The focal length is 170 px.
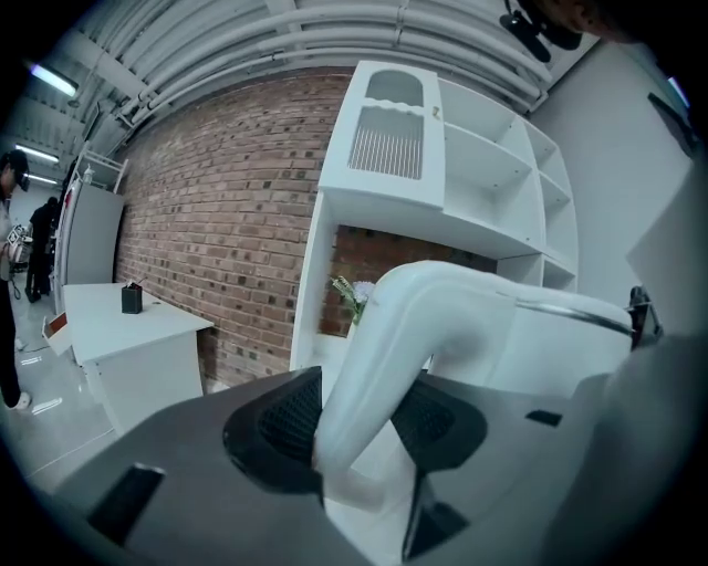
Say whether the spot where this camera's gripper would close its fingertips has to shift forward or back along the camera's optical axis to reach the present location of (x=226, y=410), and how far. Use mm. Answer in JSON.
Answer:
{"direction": "back", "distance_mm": 69}

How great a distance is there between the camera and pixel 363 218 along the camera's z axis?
0.523 meters

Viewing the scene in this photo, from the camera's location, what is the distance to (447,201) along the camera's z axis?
60.6cm

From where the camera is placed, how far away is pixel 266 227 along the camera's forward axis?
70.0 centimetres

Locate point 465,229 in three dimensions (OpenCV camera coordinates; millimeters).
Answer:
(326, -161, 425)

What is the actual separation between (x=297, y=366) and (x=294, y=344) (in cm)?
7.5

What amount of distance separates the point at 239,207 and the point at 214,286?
427mm

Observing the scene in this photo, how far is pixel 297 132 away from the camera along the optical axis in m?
0.688

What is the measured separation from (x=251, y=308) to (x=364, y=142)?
0.788 meters

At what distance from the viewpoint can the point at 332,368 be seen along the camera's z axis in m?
0.544

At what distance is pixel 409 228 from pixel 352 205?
8.43 inches

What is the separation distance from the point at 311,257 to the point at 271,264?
0.417 m

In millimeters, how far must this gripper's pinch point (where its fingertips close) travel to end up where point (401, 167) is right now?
437

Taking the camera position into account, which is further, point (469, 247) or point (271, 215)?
point (271, 215)

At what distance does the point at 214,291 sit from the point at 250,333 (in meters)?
0.300

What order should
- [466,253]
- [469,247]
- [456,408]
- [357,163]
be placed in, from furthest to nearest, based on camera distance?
[466,253]
[469,247]
[357,163]
[456,408]

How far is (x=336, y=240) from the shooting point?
2.277ft

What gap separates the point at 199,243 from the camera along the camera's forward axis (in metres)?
0.712

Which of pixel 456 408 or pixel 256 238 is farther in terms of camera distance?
pixel 256 238

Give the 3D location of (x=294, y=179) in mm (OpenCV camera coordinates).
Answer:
(-280, -496, 693)

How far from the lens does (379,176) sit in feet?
1.164

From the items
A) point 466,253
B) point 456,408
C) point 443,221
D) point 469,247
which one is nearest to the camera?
point 456,408

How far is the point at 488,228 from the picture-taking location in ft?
1.213

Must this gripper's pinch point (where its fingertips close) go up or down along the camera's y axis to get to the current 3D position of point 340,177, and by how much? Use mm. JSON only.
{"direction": "up", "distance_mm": 308}

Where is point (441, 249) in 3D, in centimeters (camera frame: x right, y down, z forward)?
(38.7, -15.4, 68.0)

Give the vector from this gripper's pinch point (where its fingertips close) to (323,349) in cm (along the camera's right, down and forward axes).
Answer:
(-12.7, 20.4, 51.0)
